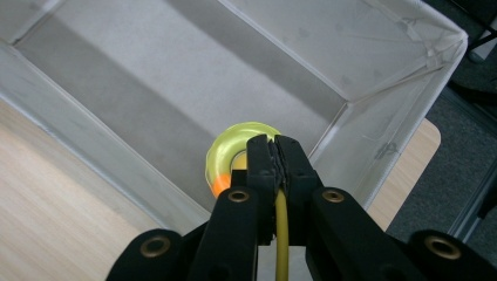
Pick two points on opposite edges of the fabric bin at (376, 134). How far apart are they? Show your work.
Real size ≈ 29.5 cm
Edge pixels: (32, 117), (423, 117)
Apparent size = 423 - 32 = 391 px
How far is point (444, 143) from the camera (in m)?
1.076
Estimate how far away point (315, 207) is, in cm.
7.0
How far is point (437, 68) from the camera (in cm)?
22.8
